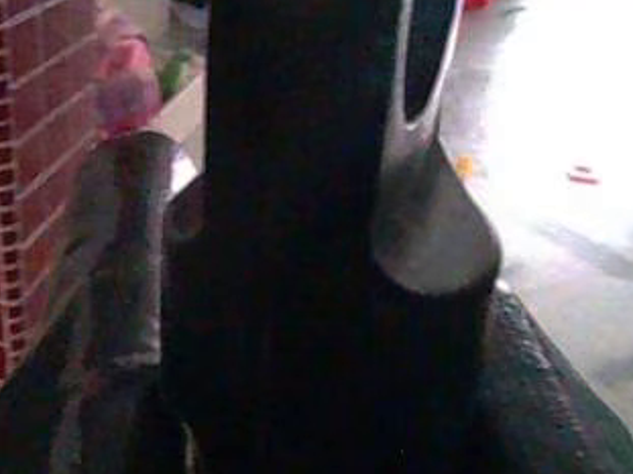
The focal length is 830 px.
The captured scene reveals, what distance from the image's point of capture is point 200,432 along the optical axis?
62mm

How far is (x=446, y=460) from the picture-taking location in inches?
2.47

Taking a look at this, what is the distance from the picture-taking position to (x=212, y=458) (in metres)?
0.063

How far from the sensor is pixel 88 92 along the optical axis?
74.3 centimetres

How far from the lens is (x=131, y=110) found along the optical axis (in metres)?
0.999

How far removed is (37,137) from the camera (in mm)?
655

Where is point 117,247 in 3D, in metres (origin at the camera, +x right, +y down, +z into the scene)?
(-0.019, 0.001, 0.078)

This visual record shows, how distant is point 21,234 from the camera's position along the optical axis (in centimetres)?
66.5

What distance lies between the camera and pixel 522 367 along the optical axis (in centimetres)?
6.7

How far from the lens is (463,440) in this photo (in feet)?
0.209
